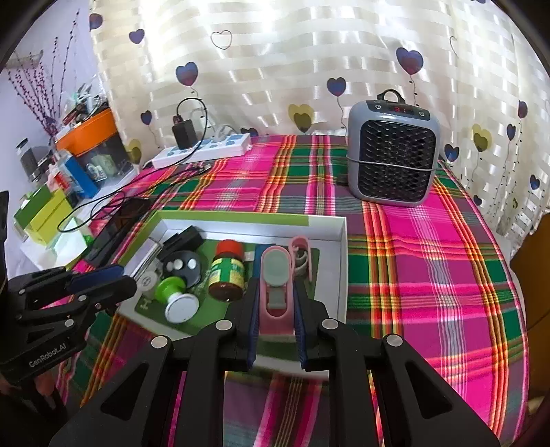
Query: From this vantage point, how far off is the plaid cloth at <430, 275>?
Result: The camera is 170 millimetres from the plaid cloth at <430, 275>.
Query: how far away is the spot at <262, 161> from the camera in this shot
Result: 390 millimetres or so.
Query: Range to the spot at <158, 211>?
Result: Roughly 256 millimetres from the viewpoint.
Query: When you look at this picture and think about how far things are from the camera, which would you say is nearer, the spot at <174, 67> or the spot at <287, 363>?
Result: It's the spot at <287, 363>.
